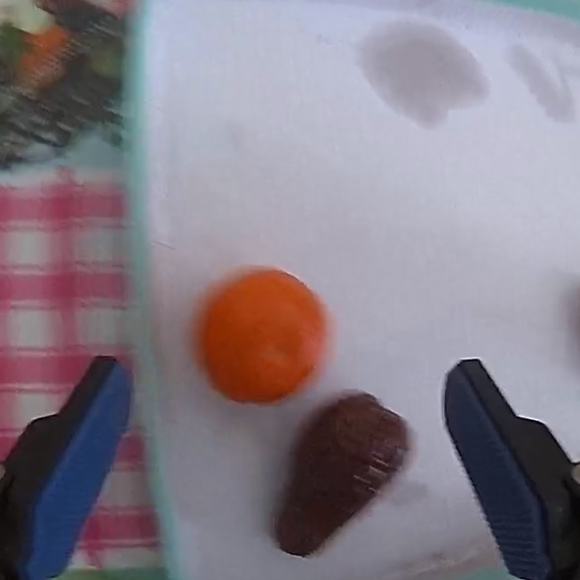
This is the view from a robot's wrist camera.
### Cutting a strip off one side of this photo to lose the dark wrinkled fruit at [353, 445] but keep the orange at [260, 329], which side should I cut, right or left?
right

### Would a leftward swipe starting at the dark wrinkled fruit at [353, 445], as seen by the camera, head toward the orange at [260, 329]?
yes

